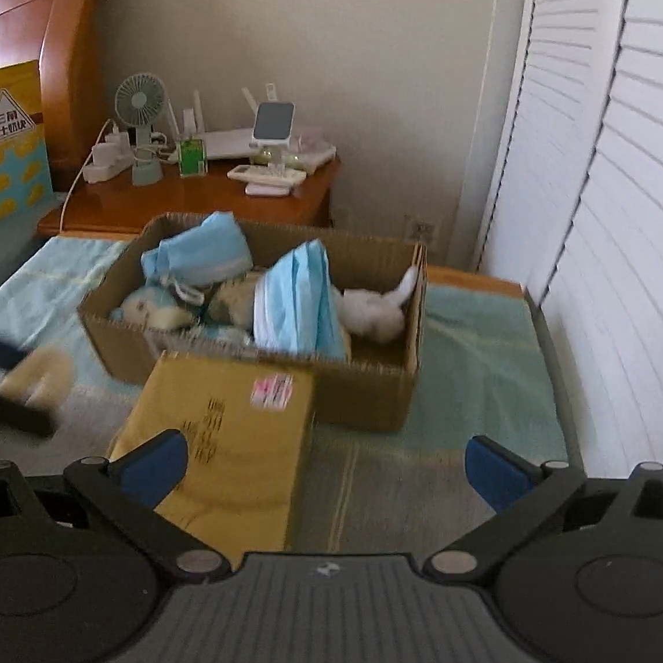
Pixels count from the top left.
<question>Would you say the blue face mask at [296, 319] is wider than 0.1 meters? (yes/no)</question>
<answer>no</answer>
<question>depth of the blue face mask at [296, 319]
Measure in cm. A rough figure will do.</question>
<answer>roughly 26 centimeters</answer>
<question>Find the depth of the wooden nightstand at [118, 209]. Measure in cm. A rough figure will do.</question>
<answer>roughly 65 centimeters</answer>
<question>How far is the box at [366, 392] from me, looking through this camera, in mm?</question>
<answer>roughly 250 millimeters</answer>
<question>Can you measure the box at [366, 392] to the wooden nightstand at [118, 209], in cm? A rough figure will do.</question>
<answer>roughly 60 centimeters</answer>
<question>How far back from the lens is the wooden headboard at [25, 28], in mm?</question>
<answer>roughly 597 millimeters</answer>
